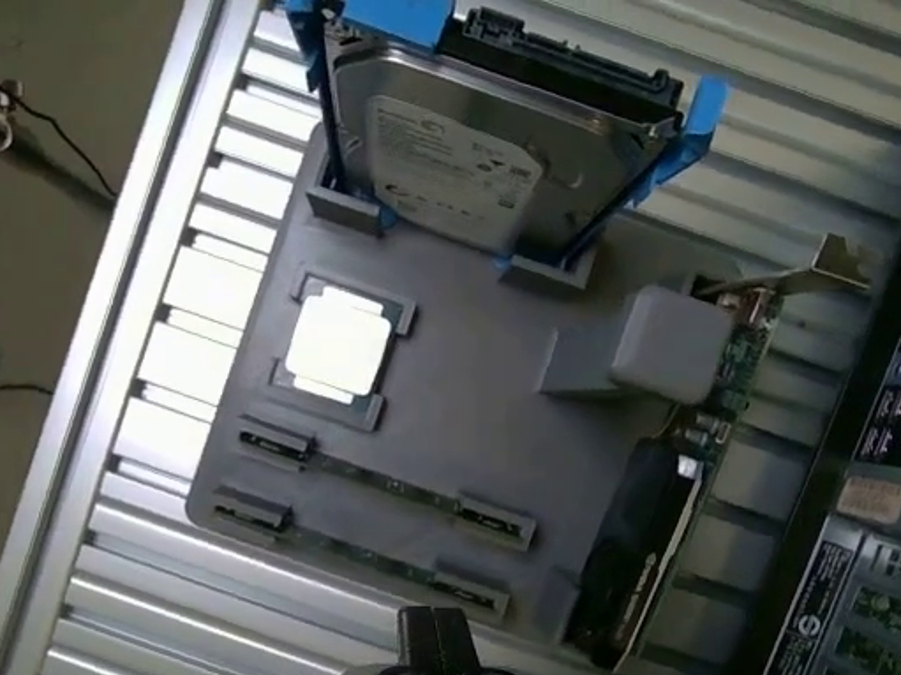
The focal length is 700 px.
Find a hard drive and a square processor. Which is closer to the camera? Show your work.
Hard drive: pixel (492, 148), depth ≈ 21.8 cm
Square processor: pixel (339, 344), depth ≈ 32.0 cm
Comparison: 21.8 < 32.0
Closer: hard drive
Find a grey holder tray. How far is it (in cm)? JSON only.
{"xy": [519, 415], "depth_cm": 33.2}
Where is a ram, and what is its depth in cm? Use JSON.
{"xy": [381, 482], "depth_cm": 33.5}
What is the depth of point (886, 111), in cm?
33.1
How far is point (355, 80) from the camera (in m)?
0.204
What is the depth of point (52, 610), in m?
0.351
